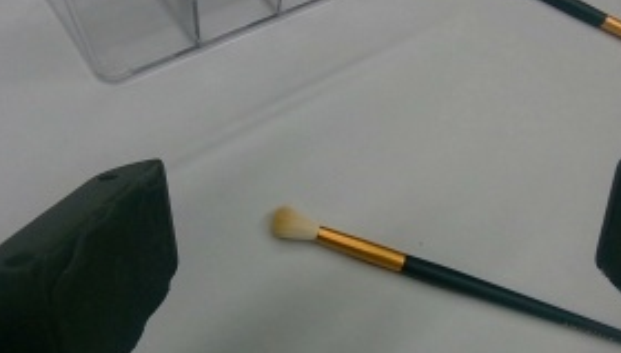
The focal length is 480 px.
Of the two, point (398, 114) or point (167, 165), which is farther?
point (398, 114)

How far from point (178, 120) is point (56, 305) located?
0.488 feet

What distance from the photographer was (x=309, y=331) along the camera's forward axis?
175 millimetres

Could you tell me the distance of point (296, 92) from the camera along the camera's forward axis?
22.0 cm

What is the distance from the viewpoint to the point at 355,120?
21.7cm

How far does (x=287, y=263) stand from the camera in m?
0.185

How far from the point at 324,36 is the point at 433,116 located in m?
0.065

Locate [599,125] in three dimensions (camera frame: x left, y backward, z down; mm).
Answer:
(-150, -238, -27)

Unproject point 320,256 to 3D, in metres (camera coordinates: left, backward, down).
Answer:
(-0.004, -0.188, 0.031)

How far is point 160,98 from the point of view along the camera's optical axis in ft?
0.685

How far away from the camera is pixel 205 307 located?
0.174 m

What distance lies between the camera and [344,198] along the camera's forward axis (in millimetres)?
200

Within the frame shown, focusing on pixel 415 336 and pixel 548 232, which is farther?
pixel 548 232

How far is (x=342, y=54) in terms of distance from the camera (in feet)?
0.764

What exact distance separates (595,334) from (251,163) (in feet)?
0.528

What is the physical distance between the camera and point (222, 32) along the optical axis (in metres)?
0.221

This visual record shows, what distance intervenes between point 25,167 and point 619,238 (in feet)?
0.635

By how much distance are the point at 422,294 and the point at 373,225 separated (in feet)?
0.111

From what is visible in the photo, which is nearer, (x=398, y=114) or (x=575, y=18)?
(x=398, y=114)

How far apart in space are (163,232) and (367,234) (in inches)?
4.65

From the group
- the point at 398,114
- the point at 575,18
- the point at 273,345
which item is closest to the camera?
the point at 273,345

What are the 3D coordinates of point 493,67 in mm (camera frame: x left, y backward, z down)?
(-95, -244, -56)

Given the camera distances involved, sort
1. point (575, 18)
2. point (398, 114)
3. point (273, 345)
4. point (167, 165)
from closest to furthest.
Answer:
point (273, 345) → point (167, 165) → point (398, 114) → point (575, 18)
